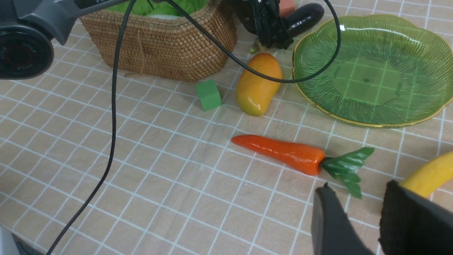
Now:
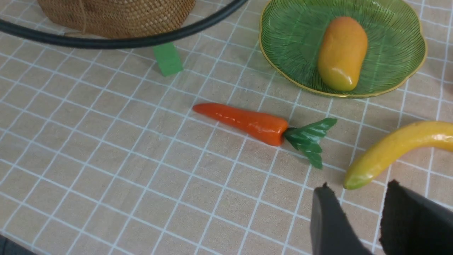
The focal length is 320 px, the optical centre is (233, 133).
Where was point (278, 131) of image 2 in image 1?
[315, 161]
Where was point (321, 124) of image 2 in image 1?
[358, 153]
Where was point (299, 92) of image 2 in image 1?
[334, 122]
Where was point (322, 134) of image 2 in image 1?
[360, 164]
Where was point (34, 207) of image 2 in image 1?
[87, 234]
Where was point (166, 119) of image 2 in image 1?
[207, 151]
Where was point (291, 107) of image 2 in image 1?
[326, 137]
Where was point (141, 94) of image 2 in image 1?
[184, 128]
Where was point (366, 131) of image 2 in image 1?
[405, 160]
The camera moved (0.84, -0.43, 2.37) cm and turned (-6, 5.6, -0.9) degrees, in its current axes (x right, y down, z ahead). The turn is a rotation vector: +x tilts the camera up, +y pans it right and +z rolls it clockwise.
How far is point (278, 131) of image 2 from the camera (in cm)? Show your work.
Same point in image 1: (315, 161)
Lens distortion: small
With the camera's turn undone = (315, 161) rotated by (6, -5.6, 0.9) degrees = (282, 128)
Shift in x = 282 - 278 = 4 px, too small to triangulate
Estimated depth: about 42.0 cm
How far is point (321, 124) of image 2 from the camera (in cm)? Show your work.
Same point in image 1: (358, 153)
Lens distortion: small
With the camera's turn undone = (358, 153) rotated by (6, -5.6, 0.9) degrees = (323, 121)
Shift in y = 121 - 124 = -3 px, too small to triangulate
Estimated depth: about 41.7 cm
